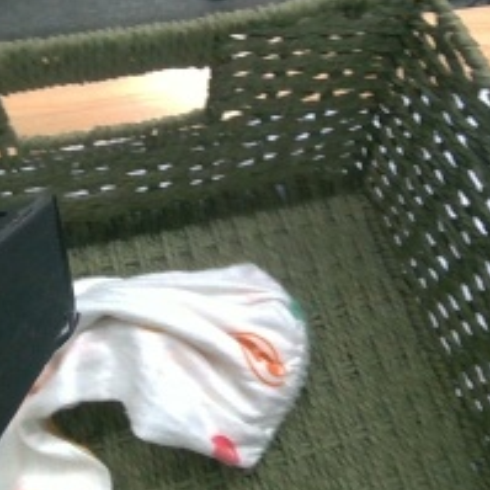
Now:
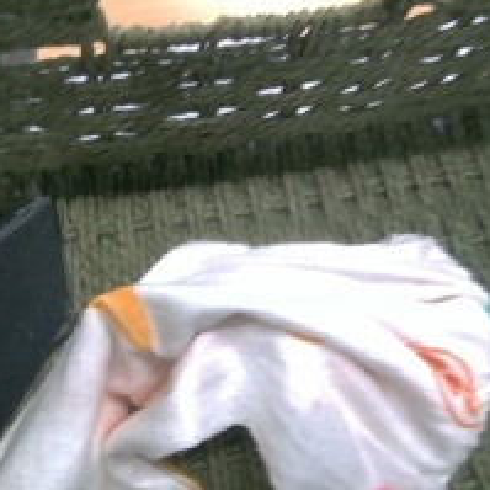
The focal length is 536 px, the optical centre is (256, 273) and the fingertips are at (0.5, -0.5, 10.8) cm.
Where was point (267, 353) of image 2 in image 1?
[127, 343]
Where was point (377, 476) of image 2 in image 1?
[213, 425]
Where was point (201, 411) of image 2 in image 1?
[80, 381]
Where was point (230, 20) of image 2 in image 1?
[102, 128]
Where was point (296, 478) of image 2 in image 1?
[147, 423]
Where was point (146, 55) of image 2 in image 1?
[45, 154]
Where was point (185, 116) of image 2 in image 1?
[78, 194]
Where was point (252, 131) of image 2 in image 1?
[131, 201]
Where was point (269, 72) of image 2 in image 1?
[133, 160]
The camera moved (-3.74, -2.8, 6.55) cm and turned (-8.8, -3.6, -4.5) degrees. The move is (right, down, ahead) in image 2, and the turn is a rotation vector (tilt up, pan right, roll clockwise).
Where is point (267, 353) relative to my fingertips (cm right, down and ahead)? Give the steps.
Match in image 1: (127, 343)
Lens distortion: small
Without the rotation = (127, 343) rotated by (8.8, 3.6, 4.5) degrees = (161, 251)
Parallax in x = 161 − 267 = -106 px
Pixels from centre = 161 − 256 = -95 px
Depth = (focal length × move right − pixels from centre × move ahead) ÷ parallax = (536 × (-3.74) − (-95) × 6.55) ÷ (-106) = (-2004.64 − (-622.25)) ÷ (-106) = -1382.39 ÷ (-106) = 13.0 cm
Right of the camera = (x − centre x) × depth ÷ focal length = (267 − 256) × 13.0 ÷ 536 = 0.3 cm
Down from the camera = (y − centre y) × depth ÷ focal length = (353 − 273) × 13.0 ÷ 536 = 1.9 cm
From the fingertips = (right, down, depth) − fingertips = (0.3, 1.9, 13.0) − (0.5, -0.5, 10.8) = (-0.2, 2.4, 2.2) cm
If I closed now, would that point be between the fingertips? no
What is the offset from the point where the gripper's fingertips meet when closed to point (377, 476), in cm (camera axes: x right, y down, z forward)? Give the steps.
Match in image 1: (213, 425)
Lens distortion: small
Without the rotation = (213, 425) rotated by (8.8, 3.6, 4.5) degrees = (239, 336)
Parallax in y = 336 − 476 = -140 px
Pixels from centre = 336 − 273 = 63 px
Depth = (focal length × move down − pixels from centre × move ahead) ÷ parallax = (536 × (-2.8) − 63 × 6.55) ÷ (-140) = (-1500.8 − 412.65) ÷ (-140) = -1913.45 ÷ (-140) = 13.7 cm
Right of the camera = (x − centre x) × depth ÷ focal length = (377 − 256) × 13.7 ÷ 536 = 3.1 cm
Down from the camera = (y − centre y) × depth ÷ focal length = (476 − 273) × 13.7 ÷ 536 = 5.2 cm
From the fingertips = (right, down, depth) − fingertips = (3.1, 5.2, 13.7) − (0.5, -0.5, 10.8) = (2.6, 5.7, 2.9) cm
If I closed now, would that point be between the fingertips? no
